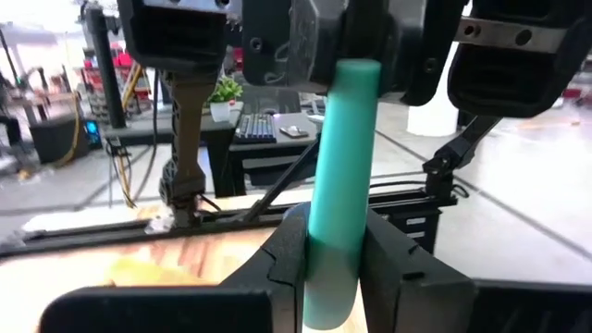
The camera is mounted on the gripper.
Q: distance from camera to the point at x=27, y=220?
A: The camera is 2.624m from the point at x=27, y=220.
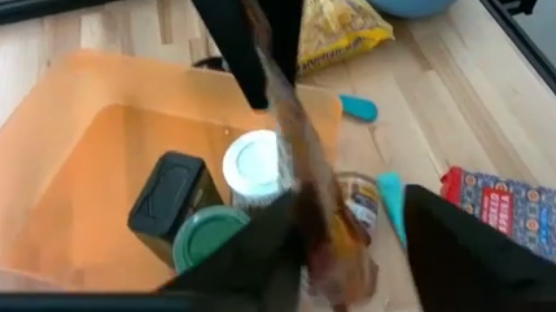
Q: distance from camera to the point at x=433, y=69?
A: The camera is 0.410m from the point at x=433, y=69.
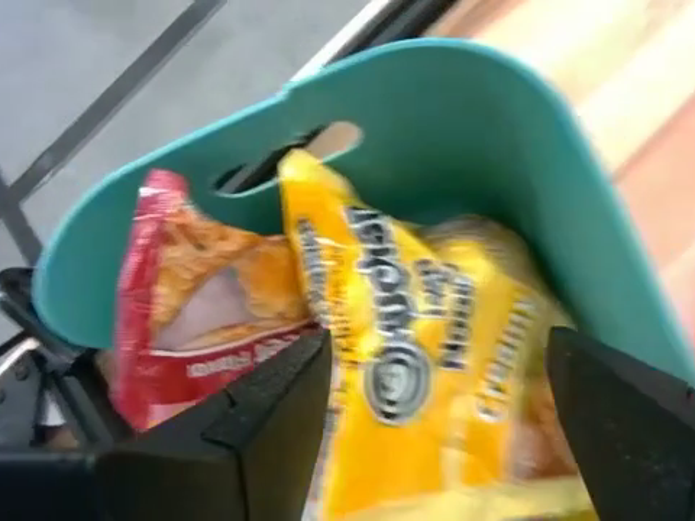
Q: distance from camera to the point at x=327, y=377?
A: The camera is 0.102m from the point at x=327, y=377.
